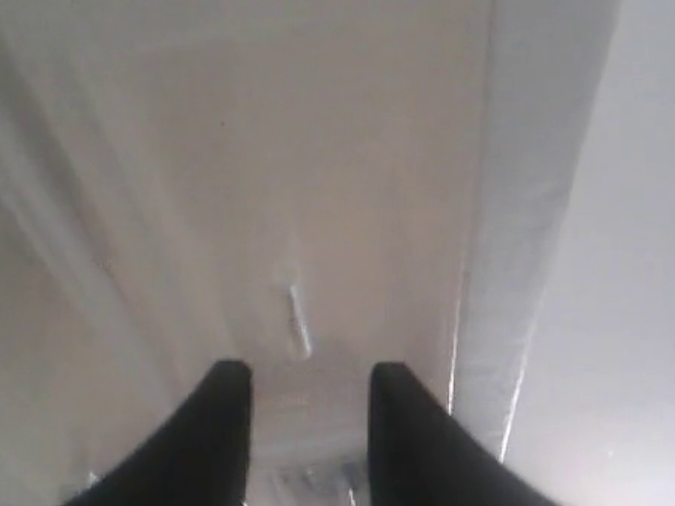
Question: Distance of the surface at [149, 457] from the lens?
Answer: 3.3 inches

Question: Say how far the surface at [437, 461] is from the surface at [401, 92].
Answer: 2.7 inches

Question: What's the range from the camera to the surface at [482, 279]?
Answer: 6.5 inches

Question: How far does the surface at [437, 461] lie from the point of view of this shot?
Answer: 3.3 inches

Question: From the camera, how far is the surface at [401, 92]?
Answer: 5.1 inches

Question: Please tell me the depth of the surface at [309, 95] as seen from the camera.
Answer: 5.2 inches

Question: Calculate the distance from the surface at [430, 306] to the surface at [118, 110].
Answer: 3.5 inches

